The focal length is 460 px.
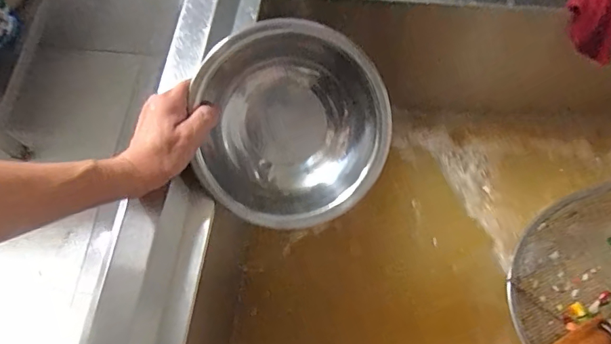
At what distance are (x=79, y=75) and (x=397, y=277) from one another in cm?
124.5

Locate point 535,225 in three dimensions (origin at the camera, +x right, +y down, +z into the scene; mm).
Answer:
(248, 59, 505)

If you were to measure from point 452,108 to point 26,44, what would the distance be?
4.163 ft

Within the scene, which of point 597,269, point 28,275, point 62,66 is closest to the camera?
point 597,269

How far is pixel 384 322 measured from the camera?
24.40 inches

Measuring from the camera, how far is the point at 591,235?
20.27 inches

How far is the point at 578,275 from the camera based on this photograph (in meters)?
0.508

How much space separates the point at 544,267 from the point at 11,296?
133.4 centimetres

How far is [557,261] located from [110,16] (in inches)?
67.91

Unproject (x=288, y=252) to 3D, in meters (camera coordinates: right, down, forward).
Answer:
(-0.025, 0.115, 0.646)

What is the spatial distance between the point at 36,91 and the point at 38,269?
1.738 feet

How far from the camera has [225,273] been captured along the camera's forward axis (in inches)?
24.19

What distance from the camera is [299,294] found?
2.084ft

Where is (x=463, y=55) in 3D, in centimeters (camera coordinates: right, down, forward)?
(22.9, -16.9, 68.9)

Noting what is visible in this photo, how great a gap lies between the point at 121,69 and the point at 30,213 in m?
1.246

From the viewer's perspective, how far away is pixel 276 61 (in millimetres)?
444

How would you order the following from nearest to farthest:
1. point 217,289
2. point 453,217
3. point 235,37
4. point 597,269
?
point 235,37 → point 597,269 → point 217,289 → point 453,217

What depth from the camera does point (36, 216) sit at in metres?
0.360

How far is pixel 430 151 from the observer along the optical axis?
710 mm

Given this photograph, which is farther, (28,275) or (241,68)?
(28,275)

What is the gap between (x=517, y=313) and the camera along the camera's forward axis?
473mm

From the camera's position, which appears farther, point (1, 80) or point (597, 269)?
point (1, 80)

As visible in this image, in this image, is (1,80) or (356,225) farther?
(1,80)
